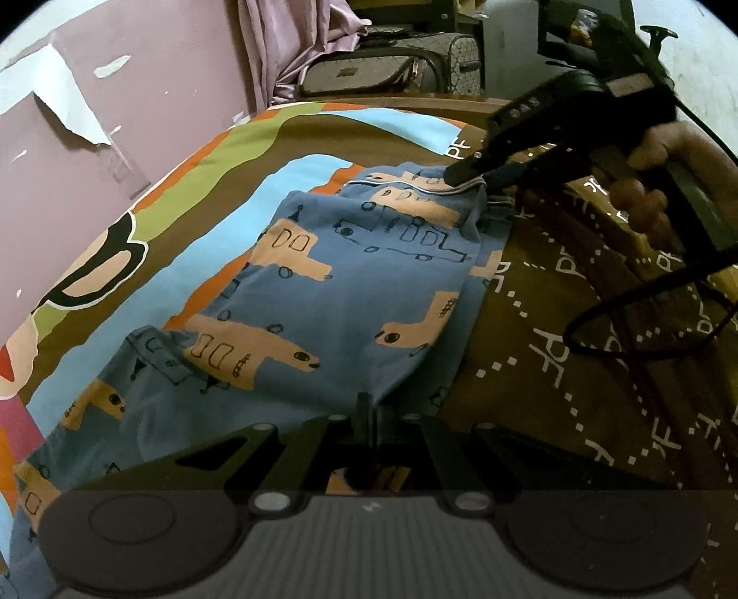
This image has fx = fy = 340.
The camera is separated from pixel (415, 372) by 175 mm.
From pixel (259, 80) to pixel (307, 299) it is 562 mm.
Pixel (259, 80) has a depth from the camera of 514 mm.
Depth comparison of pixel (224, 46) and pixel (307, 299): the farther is pixel (224, 46).
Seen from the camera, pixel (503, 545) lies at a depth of 45 mm.
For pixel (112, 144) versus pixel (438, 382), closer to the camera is pixel (438, 382).
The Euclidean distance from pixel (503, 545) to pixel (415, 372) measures 131 mm.
